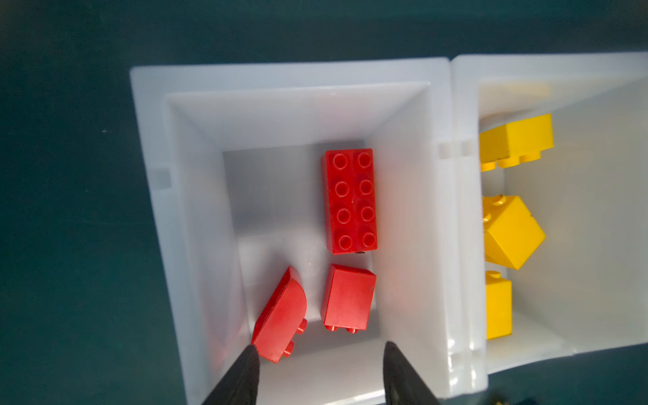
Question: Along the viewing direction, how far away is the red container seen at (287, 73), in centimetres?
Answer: Maybe 8.7 centimetres.

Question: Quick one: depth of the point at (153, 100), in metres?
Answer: Roughly 0.079 metres from the viewpoint.

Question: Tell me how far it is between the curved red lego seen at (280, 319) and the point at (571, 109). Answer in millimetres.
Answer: Best guess: 219 millimetres.

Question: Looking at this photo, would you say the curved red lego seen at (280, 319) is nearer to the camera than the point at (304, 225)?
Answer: yes

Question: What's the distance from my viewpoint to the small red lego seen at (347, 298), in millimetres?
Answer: Roughly 161 millimetres.

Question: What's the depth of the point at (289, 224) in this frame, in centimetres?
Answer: It's roughly 16.6 centimetres from the lens.

